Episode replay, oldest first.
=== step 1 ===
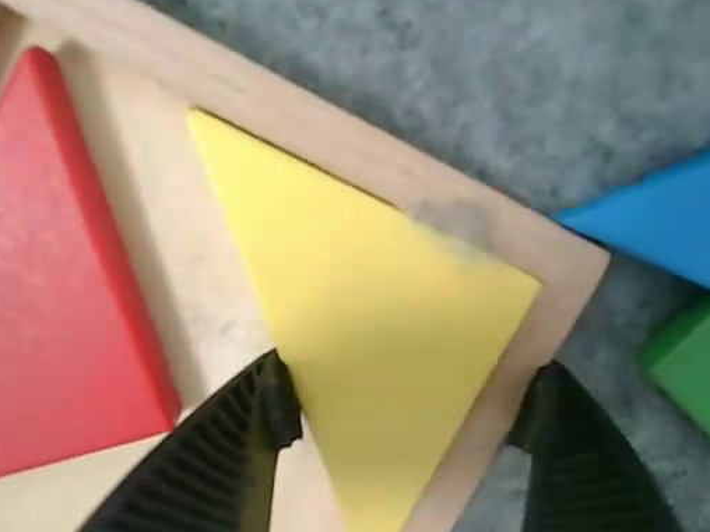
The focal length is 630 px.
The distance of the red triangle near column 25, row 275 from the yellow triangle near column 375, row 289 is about 2.5 inches.
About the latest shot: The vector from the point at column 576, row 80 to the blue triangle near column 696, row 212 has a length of 1.3 inches.
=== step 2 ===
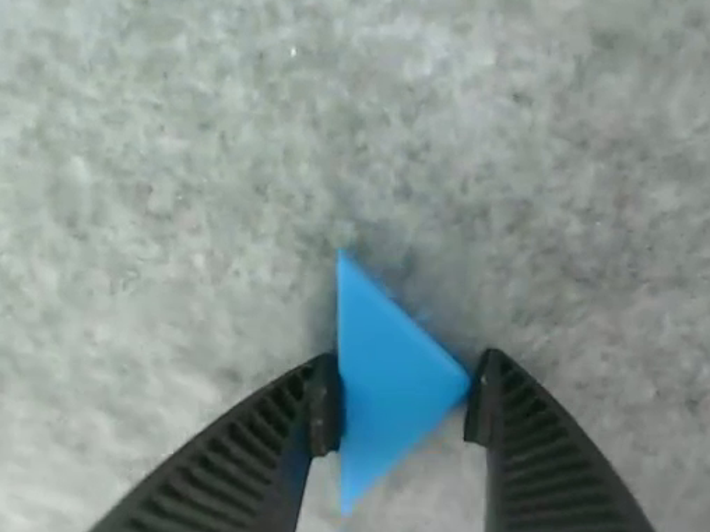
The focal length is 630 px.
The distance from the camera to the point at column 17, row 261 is 4.7 inches.
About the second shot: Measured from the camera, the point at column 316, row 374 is 4.5 inches away.
